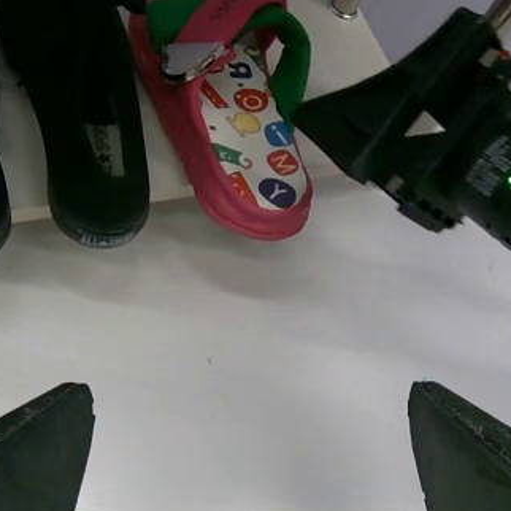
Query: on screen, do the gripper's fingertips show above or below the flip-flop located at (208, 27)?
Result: The gripper's fingertips appear below the flip-flop located at (208, 27) in the photo.
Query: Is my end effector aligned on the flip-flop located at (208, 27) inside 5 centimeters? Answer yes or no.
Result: no
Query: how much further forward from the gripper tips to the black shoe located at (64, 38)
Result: About 33.4 centimeters, forward only.
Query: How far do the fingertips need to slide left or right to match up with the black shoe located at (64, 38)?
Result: 13.6 centimeters to the left.
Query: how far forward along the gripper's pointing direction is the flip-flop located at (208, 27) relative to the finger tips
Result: About 35.3 centimeters.
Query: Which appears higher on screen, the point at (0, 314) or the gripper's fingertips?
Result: The point at (0, 314) is higher in the image.
